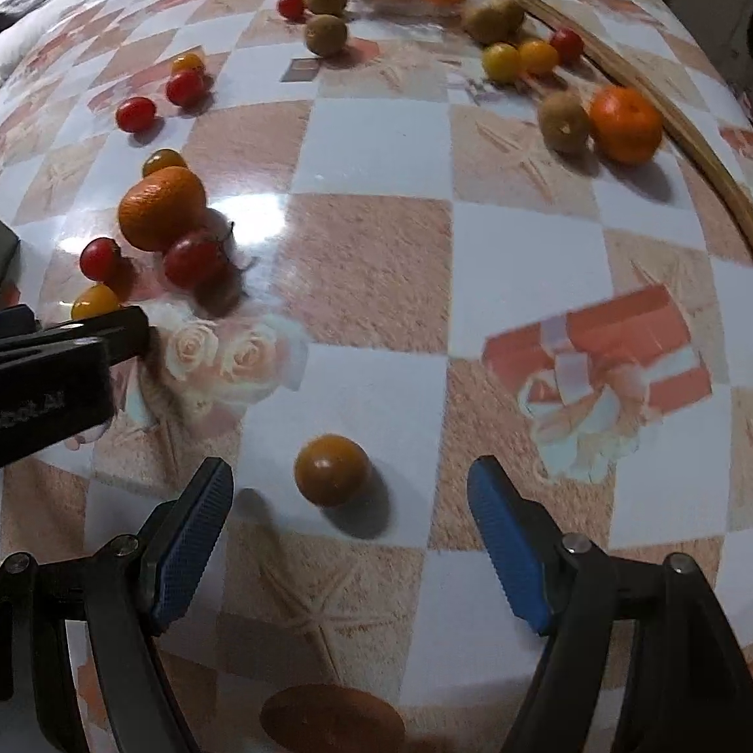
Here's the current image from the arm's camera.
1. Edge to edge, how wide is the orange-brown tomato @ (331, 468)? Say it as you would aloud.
two centimetres
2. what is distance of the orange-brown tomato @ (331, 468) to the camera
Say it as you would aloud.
eleven centimetres
